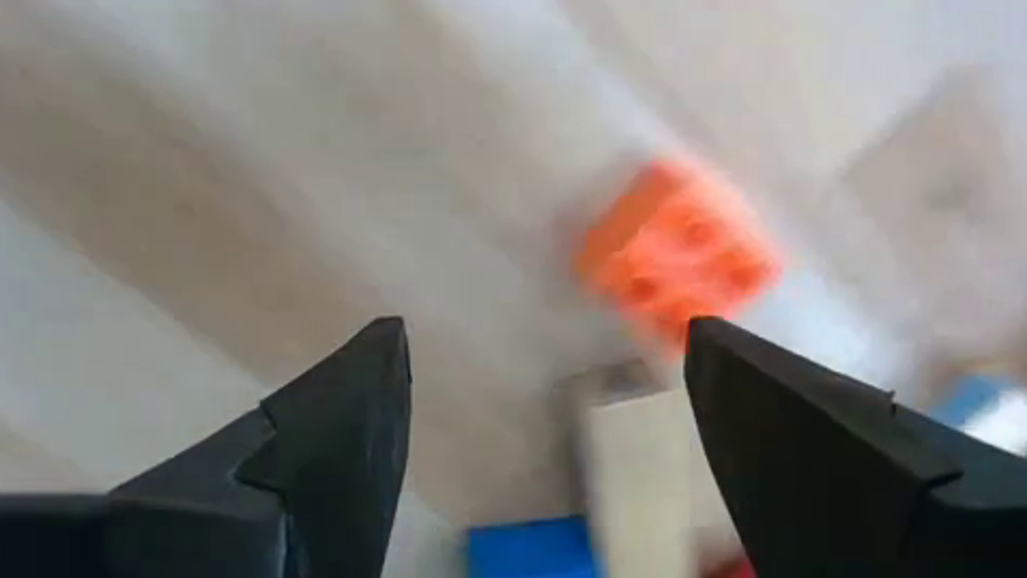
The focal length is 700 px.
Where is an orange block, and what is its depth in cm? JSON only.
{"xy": [675, 258], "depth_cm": 15.0}
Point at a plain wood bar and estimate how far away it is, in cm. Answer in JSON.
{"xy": [632, 452], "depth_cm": 17.1}
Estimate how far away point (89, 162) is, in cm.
13.8
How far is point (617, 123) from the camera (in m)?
0.154
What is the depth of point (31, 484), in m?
0.163
